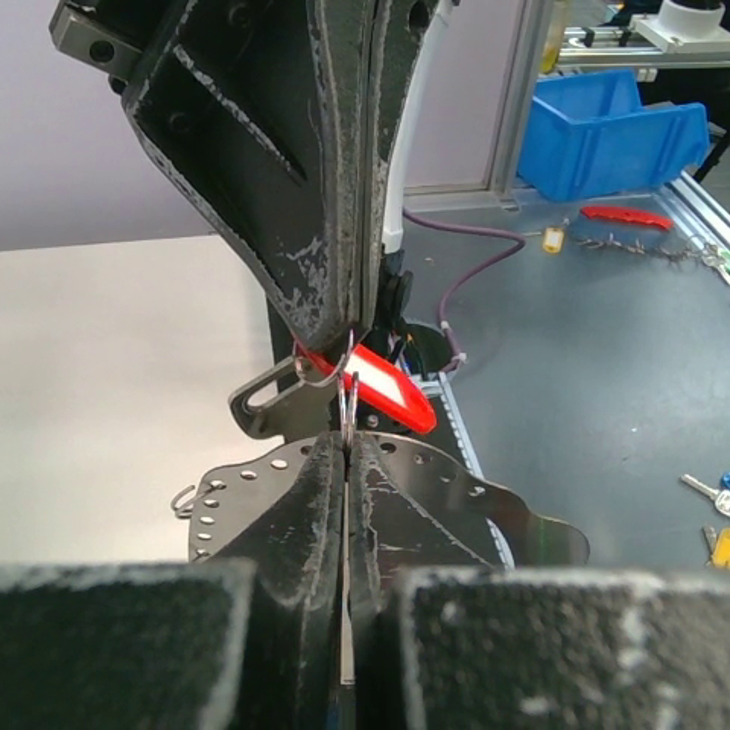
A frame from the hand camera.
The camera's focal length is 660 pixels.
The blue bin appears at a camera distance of 82 centimetres.
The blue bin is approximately 24 centimetres in width.
